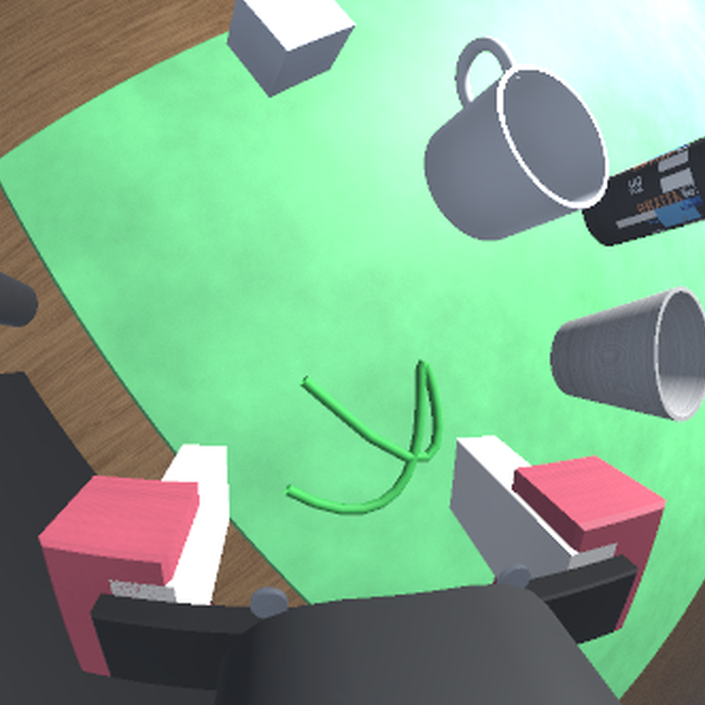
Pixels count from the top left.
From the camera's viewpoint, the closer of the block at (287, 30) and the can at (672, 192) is the block.
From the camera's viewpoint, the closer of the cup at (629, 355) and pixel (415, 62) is the cup at (629, 355).
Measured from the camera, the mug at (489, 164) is 8.6 inches away.
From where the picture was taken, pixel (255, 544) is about 9.1 inches away.
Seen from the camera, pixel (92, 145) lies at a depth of 7.9 inches.
